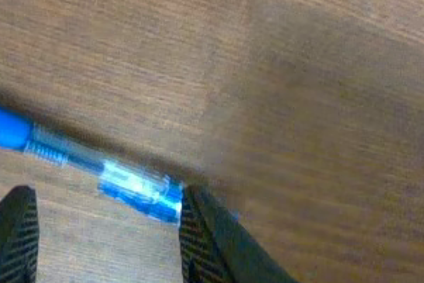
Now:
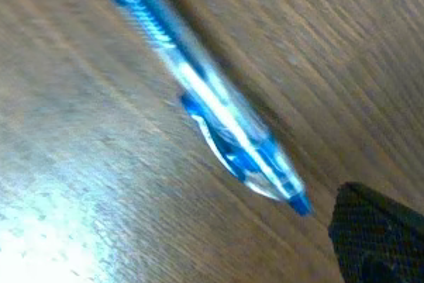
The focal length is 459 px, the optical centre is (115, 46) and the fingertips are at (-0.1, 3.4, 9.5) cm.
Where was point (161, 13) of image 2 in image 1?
[50, 144]
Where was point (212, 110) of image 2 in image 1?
[122, 187]
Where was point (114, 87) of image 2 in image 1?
[52, 201]
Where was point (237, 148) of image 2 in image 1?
[152, 203]
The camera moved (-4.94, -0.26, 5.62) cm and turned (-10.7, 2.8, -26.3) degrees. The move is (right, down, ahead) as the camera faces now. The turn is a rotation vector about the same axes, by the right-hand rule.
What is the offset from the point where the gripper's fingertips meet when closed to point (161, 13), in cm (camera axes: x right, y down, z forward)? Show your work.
In image 1: (50, 144)
Lens distortion: small
Corrected for the turn = (50, 144) rotated by (10.7, -2.8, 26.3) degrees = (11, 17)
Shift in x = 11 - 161 = -150 px
Pixels from centre = 11 - 115 = -104 px
Depth = (focal length * move right - pixels from centre * move ahead) / shift = (459 * (-4.94) - (-104) * 5.62) / (-150) = (-2267.46 - (-584.48)) / (-150) = -1682.98 / (-150) = 11.2 cm
Right of the camera = (x - centre x) * depth / focal length = (161 - 115) * 11.2 / 459 = 1.1 cm
Down from the camera = (y - centre y) * depth / focal length = (13 - 46) * 11.2 / 459 = -0.8 cm
From the fingertips = (right, down, depth) - fingertips = (1.1, -0.8, 11.2) - (-0.1, 3.4, 9.5) = (1.2, -4.2, 1.7) cm
Would closing now pinch that exact spot? no
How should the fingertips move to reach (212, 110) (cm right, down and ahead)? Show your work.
In image 1: (122, 187)
Lens distortion: small
Corrected for the turn = (122, 187) rotated by (10.7, -2.8, 26.3) degrees = (58, 84)
Shift in x = 58 - 212 = -154 px
Pixels from centre = 58 - 115 = -57 px
Depth = (focal length * move right - pixels from centre * move ahead) / shift = (459 * (-4.94) - (-57) * 5.62) / (-154) = (-2267.46 - (-320.34)) / (-154) = -1947.12 / (-154) = 12.6 cm
Right of the camera = (x - centre x) * depth / focal length = (212 - 115) * 12.6 / 459 = 2.7 cm
Down from the camera = (y - centre y) * depth / focal length = (110 - 46) * 12.6 / 459 = 1.8 cm
From the fingertips = (right, down, depth) - fingertips = (2.7, 1.8, 12.6) - (-0.1, 3.4, 9.5) = (2.8, -1.6, 3.1) cm
Would closing now pinch that exact spot? no
